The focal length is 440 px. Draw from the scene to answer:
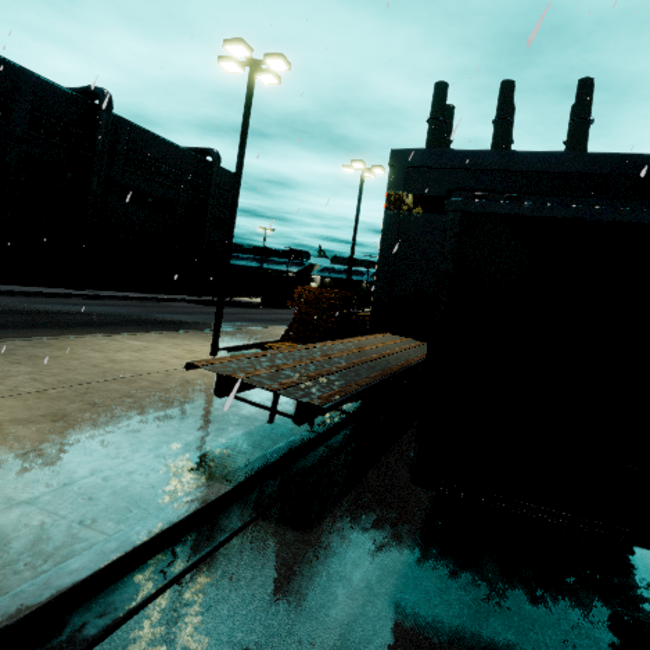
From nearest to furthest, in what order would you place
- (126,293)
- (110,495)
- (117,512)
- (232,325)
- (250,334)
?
(117,512), (110,495), (250,334), (232,325), (126,293)

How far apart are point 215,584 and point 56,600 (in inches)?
52.0

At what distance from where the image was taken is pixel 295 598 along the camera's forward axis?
452 centimetres

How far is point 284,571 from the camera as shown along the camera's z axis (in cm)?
490

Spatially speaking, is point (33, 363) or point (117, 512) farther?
point (33, 363)

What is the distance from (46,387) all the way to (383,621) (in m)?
8.18

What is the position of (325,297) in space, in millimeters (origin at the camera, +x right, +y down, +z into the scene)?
(64, -1077, 16516)

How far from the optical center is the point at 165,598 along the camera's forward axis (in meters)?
4.40

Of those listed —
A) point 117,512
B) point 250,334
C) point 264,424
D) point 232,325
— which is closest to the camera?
point 117,512

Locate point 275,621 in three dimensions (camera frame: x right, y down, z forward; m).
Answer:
(-0.41, 2.60, 4.21)

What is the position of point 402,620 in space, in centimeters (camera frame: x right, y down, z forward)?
(75, 274, 433)

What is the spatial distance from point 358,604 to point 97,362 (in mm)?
10133

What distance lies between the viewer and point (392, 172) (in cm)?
2362

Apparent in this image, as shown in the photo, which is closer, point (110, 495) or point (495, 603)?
point (495, 603)

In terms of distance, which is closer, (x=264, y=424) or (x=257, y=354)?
(x=257, y=354)

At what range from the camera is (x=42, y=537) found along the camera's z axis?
4.70m

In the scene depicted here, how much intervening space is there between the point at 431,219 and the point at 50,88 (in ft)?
98.1

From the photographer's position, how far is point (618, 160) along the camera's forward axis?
19.1 meters

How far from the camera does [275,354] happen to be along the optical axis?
813 centimetres

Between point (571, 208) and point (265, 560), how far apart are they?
4707 millimetres

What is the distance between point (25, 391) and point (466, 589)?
8.50m

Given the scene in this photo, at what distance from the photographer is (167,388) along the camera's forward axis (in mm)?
10552

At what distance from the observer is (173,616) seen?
419cm
